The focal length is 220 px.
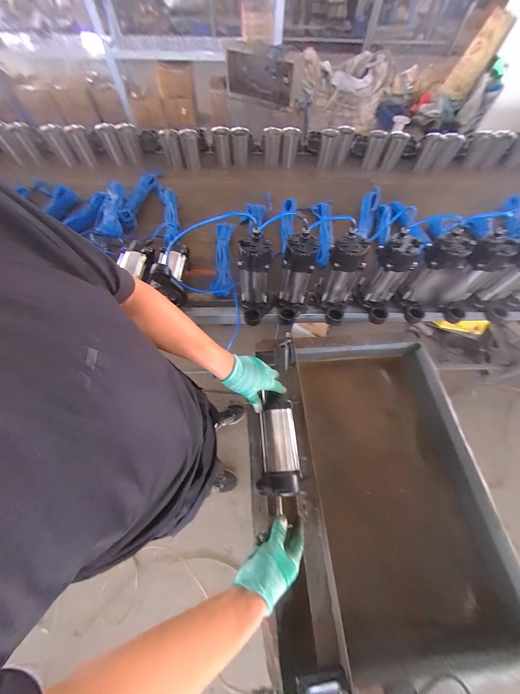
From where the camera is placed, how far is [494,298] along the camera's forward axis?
0.748 m

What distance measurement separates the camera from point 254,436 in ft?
1.983

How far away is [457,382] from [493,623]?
1288mm

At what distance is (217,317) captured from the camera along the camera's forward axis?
30.44 inches

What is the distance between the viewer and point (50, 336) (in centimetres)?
18.8

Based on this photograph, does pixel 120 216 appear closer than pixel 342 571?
No

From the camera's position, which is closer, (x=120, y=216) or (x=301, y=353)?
(x=301, y=353)

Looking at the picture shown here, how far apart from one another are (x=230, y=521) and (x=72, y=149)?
6.406ft

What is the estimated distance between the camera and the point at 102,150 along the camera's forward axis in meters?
1.123

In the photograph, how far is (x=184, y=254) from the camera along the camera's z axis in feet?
2.569

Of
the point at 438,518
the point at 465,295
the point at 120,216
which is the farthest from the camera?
the point at 120,216

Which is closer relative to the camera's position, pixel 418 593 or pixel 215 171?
pixel 418 593

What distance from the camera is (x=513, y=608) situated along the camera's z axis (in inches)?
18.97

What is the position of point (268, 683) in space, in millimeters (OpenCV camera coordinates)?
(16, 621, 414)

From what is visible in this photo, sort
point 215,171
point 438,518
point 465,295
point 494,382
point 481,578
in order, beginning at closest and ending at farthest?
point 481,578
point 438,518
point 465,295
point 215,171
point 494,382

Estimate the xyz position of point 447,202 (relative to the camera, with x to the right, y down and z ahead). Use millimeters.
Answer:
(944, -727, 1130)

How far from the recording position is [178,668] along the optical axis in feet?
0.876

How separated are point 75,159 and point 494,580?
211.9cm

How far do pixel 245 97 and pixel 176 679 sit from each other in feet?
9.317

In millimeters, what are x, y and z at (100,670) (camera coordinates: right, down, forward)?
(-182, 367, 254)

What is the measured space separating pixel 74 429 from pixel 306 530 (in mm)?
540

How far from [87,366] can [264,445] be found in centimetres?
41.2

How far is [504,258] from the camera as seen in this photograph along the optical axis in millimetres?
606
